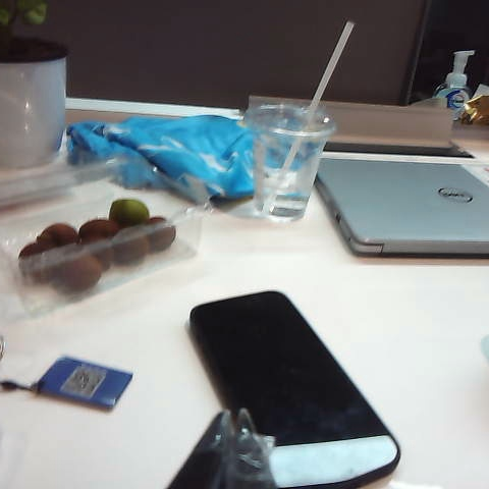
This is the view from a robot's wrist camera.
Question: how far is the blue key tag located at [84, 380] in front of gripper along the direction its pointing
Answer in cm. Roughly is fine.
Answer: 15cm.

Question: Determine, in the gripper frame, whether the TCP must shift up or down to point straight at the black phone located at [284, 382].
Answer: Down.

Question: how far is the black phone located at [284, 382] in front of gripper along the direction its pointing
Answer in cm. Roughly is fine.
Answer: 15cm.

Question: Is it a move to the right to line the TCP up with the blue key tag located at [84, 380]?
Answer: Nope.

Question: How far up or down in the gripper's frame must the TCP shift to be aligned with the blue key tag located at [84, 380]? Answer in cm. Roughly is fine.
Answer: Down by 13cm.

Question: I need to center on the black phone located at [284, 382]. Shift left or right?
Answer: Right.

